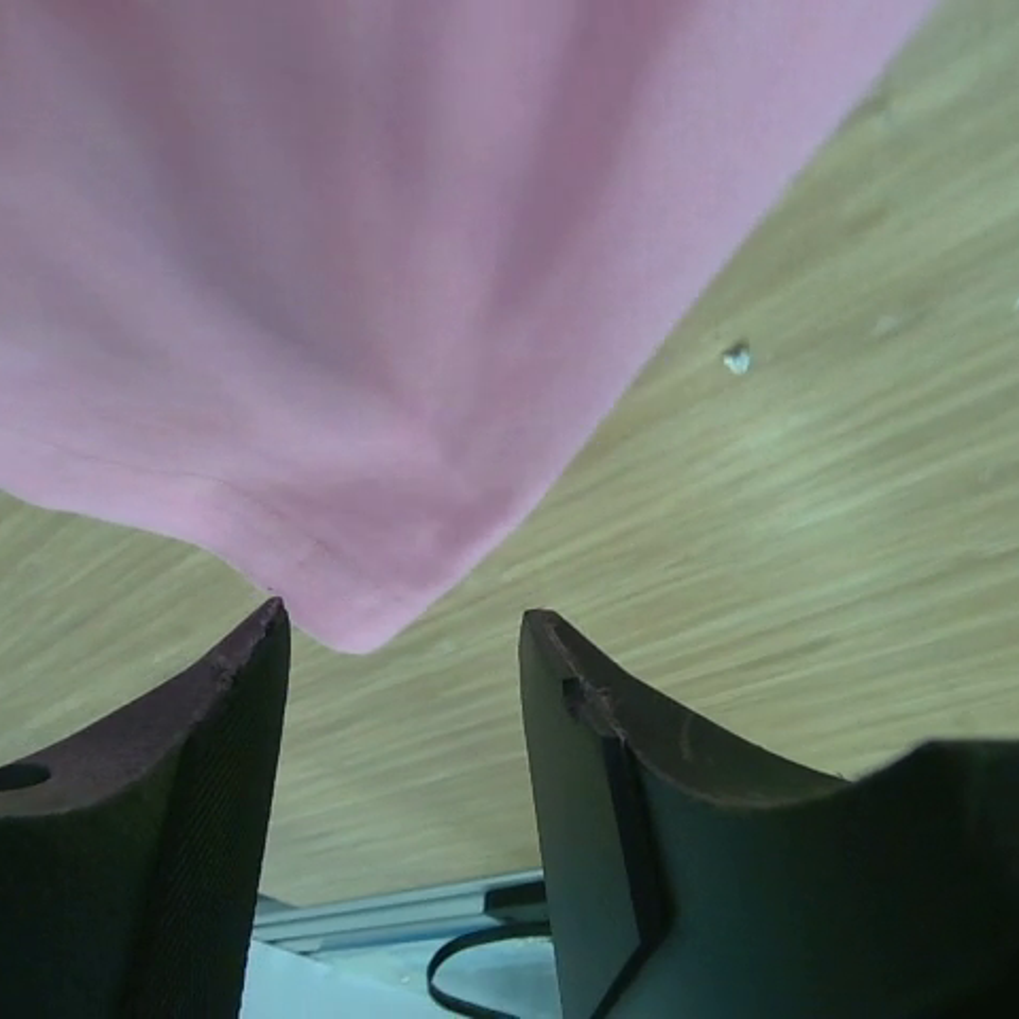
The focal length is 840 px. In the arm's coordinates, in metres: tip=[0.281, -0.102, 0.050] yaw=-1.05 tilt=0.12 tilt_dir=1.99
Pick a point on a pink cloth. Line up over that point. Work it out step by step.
Pink cloth: pixel (283, 285)
Spot straight below the gripper: (434, 446)
Error right in the image ≈ -0.028 m
Error up in the image ≈ 0.038 m
Image right, in the arm's axes = (cos(yaw), sin(yaw)) = (cos(-1.05), sin(-1.05)) = (0.498, -0.867)
Image up, in the arm's axes = (-sin(yaw), cos(yaw)) = (0.867, 0.498)
Move = error right × image right + error up × image up = -0.028 × (0.498, -0.867) + 0.038 × (0.867, 0.498) = (0.019, 0.043) m
Goal = tip + move = (0.281, -0.102) + (0.019, 0.043) = (0.300, -0.059) m
Distance to move = √(0.019² + 0.043²) = 0.047 m
Lined up before the move (within 0.02 m)? 0.047 ≥ 0.02, so no
